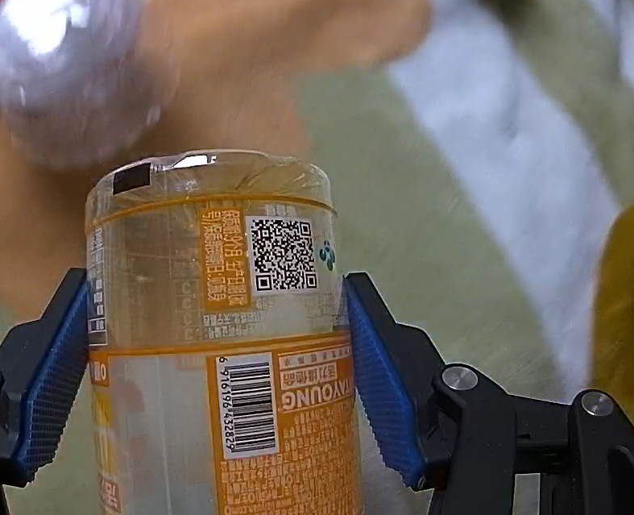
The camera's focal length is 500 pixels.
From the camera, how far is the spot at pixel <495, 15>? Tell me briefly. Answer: Maybe 20.7 cm.
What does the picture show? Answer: A gripper with blue pads holds a clear plastic container with an orange label above a green and white striped cloth.
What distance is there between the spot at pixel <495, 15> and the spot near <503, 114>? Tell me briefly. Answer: Around 5.5 cm, point to point.
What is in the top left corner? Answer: A shiny silver rounded object
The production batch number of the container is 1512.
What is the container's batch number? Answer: The container's batch number is 1512.
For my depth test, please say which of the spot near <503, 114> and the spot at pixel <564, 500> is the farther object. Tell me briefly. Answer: That would be the spot near <503, 114>.
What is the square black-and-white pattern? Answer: A QR code
